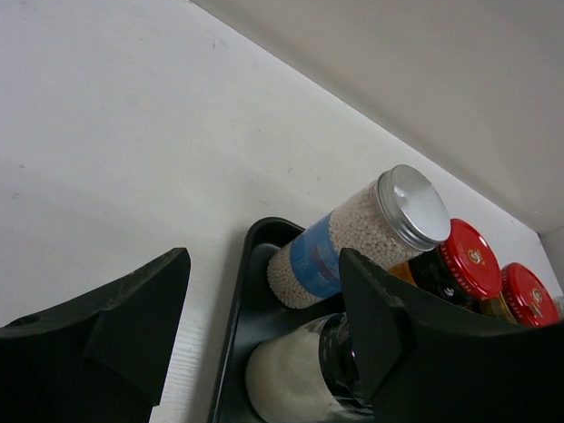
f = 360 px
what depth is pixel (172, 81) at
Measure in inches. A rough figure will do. Somewhere near 15 inches.
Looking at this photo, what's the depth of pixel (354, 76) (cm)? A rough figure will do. About 57 centimetres.
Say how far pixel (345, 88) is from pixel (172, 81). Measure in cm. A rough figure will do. Roughly 31 centimetres in a straight line.
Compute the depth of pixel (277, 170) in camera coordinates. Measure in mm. It's 401 millimetres away.
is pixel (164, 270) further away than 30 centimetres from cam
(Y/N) N
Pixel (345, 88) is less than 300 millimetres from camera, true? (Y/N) N
